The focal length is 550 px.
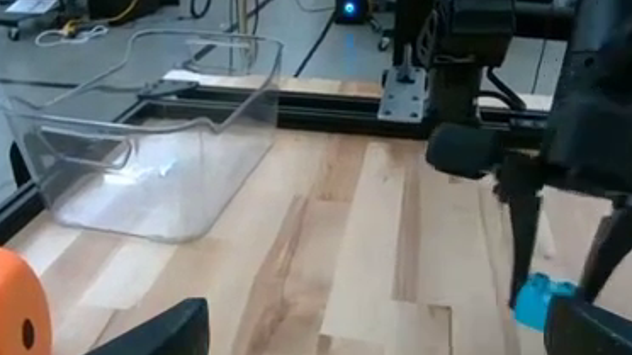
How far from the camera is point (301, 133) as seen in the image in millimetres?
638

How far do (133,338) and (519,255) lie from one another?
0.950 feet

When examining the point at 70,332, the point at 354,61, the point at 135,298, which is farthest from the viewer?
the point at 354,61

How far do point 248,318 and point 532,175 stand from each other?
0.21m

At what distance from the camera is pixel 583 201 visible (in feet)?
1.66

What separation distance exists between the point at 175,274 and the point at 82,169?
11.4 cm

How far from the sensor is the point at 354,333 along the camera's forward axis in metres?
0.36

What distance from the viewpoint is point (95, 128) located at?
0.41 m

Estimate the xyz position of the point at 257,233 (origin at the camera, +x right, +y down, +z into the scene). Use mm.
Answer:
(-49, 48, 463)

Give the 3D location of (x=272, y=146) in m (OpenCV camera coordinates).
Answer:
(-0.047, -0.032, 0.609)

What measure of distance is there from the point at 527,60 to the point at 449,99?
45.3 cm

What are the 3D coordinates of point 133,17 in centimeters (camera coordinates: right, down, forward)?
(-131.5, -114.5, 410.6)

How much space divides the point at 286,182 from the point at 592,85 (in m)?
0.30

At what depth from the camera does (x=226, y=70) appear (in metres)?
0.67

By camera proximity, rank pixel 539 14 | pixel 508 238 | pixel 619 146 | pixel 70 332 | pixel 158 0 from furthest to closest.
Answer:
1. pixel 158 0
2. pixel 539 14
3. pixel 508 238
4. pixel 70 332
5. pixel 619 146

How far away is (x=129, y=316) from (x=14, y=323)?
0.09m

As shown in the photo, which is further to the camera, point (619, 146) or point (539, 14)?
point (539, 14)

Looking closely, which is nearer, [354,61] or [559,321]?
[559,321]

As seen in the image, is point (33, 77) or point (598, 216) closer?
point (598, 216)

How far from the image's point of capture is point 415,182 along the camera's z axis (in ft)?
1.77

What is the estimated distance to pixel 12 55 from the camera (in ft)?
11.61

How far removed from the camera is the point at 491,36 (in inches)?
21.58

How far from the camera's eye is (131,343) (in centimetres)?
8.2
